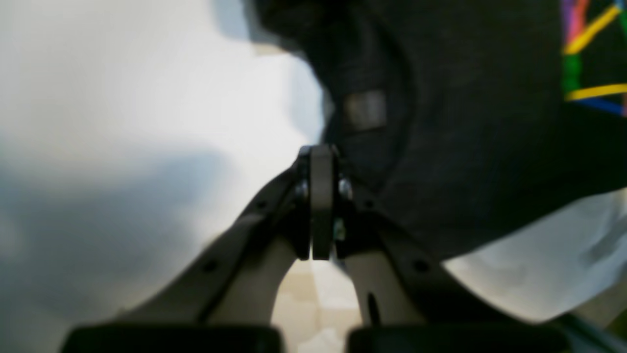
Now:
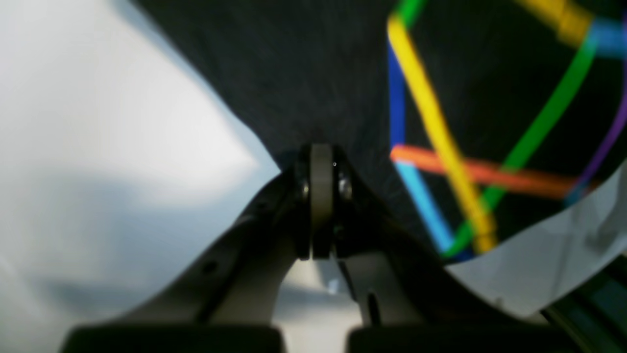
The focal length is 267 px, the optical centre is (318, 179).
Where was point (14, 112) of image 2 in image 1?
[207, 30]
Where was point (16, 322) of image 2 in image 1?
[57, 225]
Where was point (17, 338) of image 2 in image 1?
[45, 242]
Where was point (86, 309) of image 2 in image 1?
[167, 230]
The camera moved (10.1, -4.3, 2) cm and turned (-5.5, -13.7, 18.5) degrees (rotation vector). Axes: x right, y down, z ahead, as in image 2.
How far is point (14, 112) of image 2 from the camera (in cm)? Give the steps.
In image 1: (207, 30)
Lens distortion: too large to triangulate
Depth ~ 12.9 cm
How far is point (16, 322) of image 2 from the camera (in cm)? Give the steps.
In image 1: (57, 225)
Lens distortion: too large to triangulate
Depth ~ 17.1 cm
